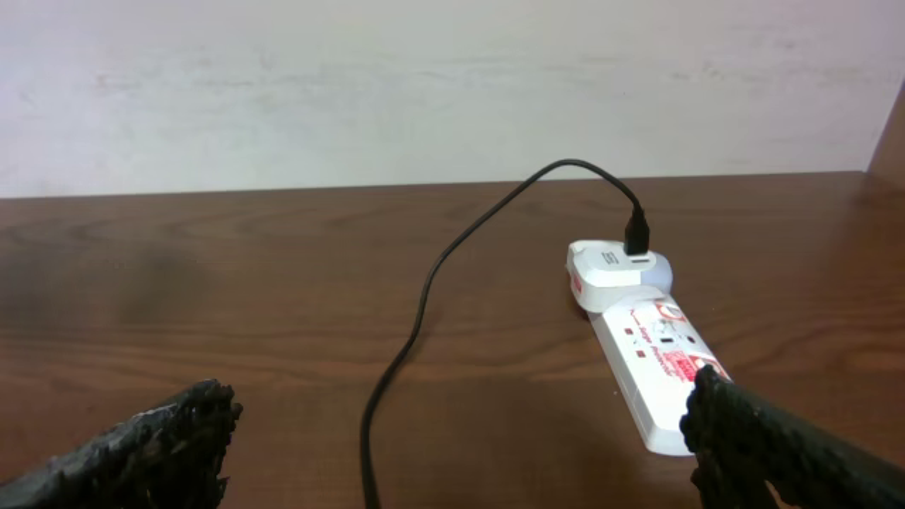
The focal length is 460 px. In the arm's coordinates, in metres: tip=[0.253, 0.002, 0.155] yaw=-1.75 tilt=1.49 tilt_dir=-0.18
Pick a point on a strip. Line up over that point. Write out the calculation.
Strip: at (644, 347)
Spot straight below the gripper: below the image
Gap right in the image ≈ 0.123 m
Gap up in the image ≈ 0.173 m
Image right, in the arm's axes = (cos(yaw), sin(yaw)) = (cos(-1.75), sin(-1.75)) = (-0.178, -0.984)
Image up, in the arm's axes = (-sin(yaw), cos(yaw)) = (0.984, -0.178)
Move = gap right × image right + gap up × image up = 0.123 × (-0.178, -0.984) + 0.173 × (0.984, -0.178) = (0.148, -0.152) m
Goal = tip + move = (0.253, 0.002) + (0.148, -0.152) = (0.401, -0.150) m
Distance to move = √(0.148² + (-0.152)²) = 0.212 m
Lined up already (within 0.02 m)? 0.212 ≥ 0.02, so no
